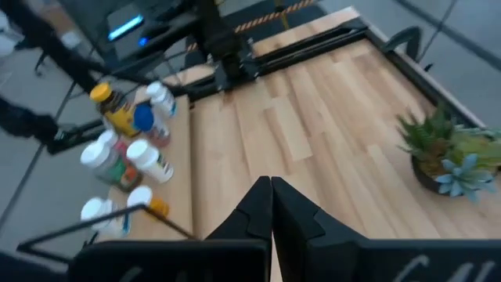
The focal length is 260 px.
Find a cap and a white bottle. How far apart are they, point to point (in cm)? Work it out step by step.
Cap: at (95, 155), depth ≈ 46.9 cm
White bottle: at (145, 156), depth ≈ 47.1 cm
Difference across the image ≈ 9.3 cm
Depth difference = 47.1 - 46.9 = 0.2 cm
Total distance = sqrt(difference across the image^2 + depth difference^2) = sqrt(9.3^2 + 0.2^2) = 9.3 cm
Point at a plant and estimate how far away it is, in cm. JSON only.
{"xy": [468, 179], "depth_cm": 32.4}
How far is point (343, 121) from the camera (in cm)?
54.7
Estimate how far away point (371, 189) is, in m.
0.44
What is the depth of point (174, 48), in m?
1.04
